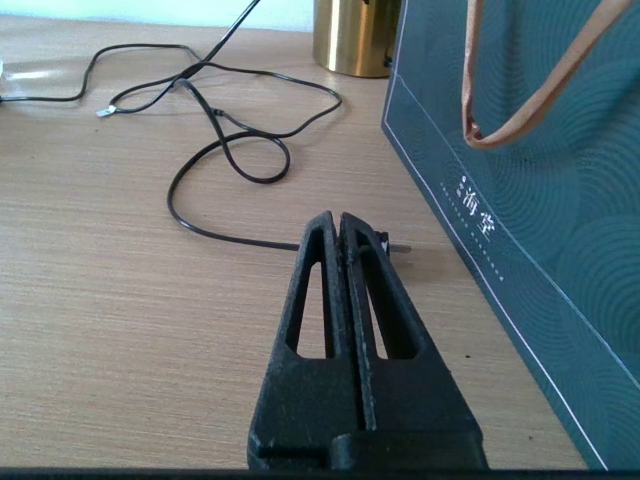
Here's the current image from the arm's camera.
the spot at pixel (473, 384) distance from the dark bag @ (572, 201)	10.4 cm
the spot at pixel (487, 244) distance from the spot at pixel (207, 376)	17.5 cm
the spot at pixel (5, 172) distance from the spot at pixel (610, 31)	39.9 cm
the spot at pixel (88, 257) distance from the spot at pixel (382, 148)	24.2 cm
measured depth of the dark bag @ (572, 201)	19.4 cm
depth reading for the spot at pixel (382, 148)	36.9 cm
